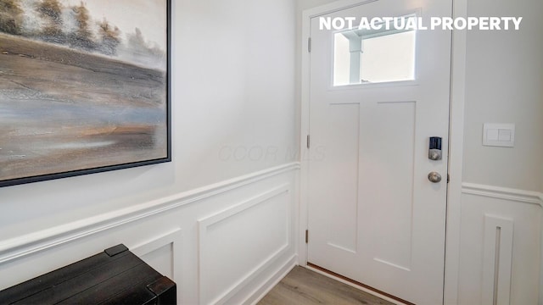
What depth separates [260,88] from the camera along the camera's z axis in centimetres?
178

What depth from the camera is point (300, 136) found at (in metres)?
2.16

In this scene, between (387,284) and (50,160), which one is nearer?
(50,160)

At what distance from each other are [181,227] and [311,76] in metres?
1.44

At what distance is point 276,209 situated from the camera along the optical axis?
2.00 m

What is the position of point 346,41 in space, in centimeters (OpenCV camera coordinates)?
(54, -80, 193)

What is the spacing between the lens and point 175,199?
1241mm

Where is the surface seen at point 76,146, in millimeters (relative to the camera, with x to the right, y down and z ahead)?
(-649, -21, 894)

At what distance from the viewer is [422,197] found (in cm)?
170

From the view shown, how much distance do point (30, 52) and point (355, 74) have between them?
1722mm

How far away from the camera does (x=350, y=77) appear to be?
6.26 feet

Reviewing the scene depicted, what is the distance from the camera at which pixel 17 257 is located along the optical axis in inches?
31.9

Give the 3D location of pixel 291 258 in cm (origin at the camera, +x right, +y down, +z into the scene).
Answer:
(16, 88, 221)

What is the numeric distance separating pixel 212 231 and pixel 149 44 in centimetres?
97

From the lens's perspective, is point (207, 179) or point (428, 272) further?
point (428, 272)

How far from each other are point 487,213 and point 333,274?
112 cm

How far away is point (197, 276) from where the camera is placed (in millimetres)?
1395

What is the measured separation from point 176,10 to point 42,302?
1.16m

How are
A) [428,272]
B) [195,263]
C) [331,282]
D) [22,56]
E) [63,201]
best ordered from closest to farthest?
[22,56] < [63,201] < [195,263] < [428,272] < [331,282]

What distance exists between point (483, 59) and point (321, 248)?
1647mm

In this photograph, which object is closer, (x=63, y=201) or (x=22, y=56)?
(x=22, y=56)

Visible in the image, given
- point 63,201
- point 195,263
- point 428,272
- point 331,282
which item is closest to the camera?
point 63,201

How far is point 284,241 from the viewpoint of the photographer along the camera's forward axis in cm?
212
